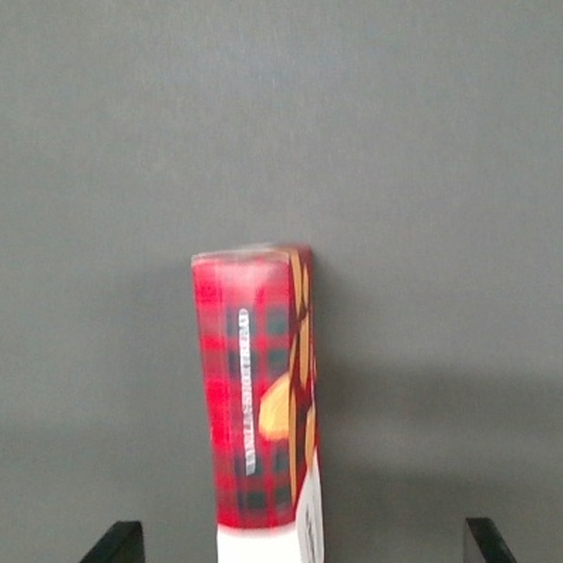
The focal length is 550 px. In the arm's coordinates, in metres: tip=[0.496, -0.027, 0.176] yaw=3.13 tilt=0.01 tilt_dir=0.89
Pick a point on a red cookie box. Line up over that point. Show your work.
Red cookie box: pixel (260, 423)
Going straight down, the gripper lands at: (320, 385)
Error right in the picture ≈ -0.021 m
Error up in the picture ≈ 0.009 m (measured parallel to the ground, though from here the point appears below the landing spot)
Picture right, in the arm's axes = (cos(yaw), sin(yaw)) = (cos(3.13), sin(3.13)) = (-1.000, 0.012)
Picture up, in the arm's axes = (-sin(yaw), cos(yaw)) = (-0.012, -1.000)
Move = error right * picture right + error up * picture up = -0.021 * (-1.000, 0.012) + 0.009 * (-0.012, -1.000) = (0.021, -0.009) m
Goal = tip + move = (0.496, -0.027) + (0.021, -0.009) = (0.517, -0.036) m
Distance to move = sqrt(0.021^2 + (-0.009)^2) = 0.023 m
Already lined up (within 0.02 m)? 0.023 >= 0.02, so no
